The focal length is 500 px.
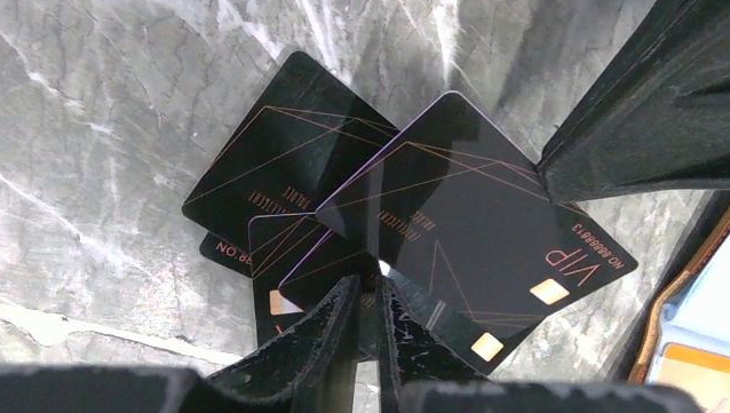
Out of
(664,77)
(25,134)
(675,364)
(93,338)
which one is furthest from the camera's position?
(675,364)

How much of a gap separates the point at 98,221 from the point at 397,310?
0.083m

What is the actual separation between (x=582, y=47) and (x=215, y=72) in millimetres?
108

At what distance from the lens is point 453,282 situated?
14.9cm

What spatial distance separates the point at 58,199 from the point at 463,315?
0.120 m

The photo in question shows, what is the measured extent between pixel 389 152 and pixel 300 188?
1.11 inches

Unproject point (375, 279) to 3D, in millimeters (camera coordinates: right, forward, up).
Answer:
(3, 149, -22)

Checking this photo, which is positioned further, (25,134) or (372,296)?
(372,296)

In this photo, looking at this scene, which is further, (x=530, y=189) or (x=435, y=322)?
(x=435, y=322)

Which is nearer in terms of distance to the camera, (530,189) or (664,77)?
(664,77)

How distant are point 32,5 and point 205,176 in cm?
5.2

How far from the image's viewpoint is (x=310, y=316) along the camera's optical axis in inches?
4.25

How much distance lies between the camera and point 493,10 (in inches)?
5.52

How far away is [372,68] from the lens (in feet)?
0.450

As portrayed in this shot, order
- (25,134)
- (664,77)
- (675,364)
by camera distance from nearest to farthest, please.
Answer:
(664,77) → (25,134) → (675,364)

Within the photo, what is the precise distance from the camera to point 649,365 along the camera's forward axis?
191 mm

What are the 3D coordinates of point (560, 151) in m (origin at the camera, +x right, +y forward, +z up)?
(0.047, 0.117, 0.013)

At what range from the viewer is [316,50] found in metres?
0.132

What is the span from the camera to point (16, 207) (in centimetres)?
12.7

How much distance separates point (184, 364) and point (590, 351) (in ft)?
0.507

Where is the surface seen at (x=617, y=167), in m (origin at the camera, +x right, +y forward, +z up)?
(0.060, 0.114, 0.009)

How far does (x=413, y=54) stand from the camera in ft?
0.455

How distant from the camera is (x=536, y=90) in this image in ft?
0.497
